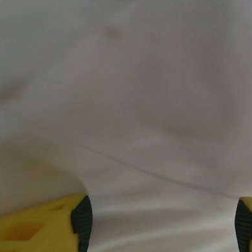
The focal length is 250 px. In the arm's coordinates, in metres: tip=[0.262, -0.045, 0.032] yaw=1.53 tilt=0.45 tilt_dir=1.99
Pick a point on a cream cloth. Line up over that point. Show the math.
Cream cloth: pixel (172, 76)
Going straight down, the gripper lands at: (144, 181)
Gap right in the picture ~ 0.013 m
Gap up in the picture ~ 0.046 m
Picture right, in the arm's axes = (cos(yaw), sin(yaw)) = (cos(1.53), sin(1.53)) = (0.041, 0.999)
Picture up, in the arm's axes = (-sin(yaw), cos(yaw)) = (-0.999, 0.041)
Move = gap right * picture right + gap up * picture up = 0.013 * (0.041, 0.999) + 0.046 * (-0.999, 0.041) = (-0.045, 0.015) m
New position = tip + move = (0.262, -0.045) + (-0.045, 0.015) = (0.217, -0.030) m
Length of the move = sqrt((-0.045)**2 + 0.015**2) = 0.047 m
Lined up before the move (within 0.02 m)? 0.047 >= 0.02, so no
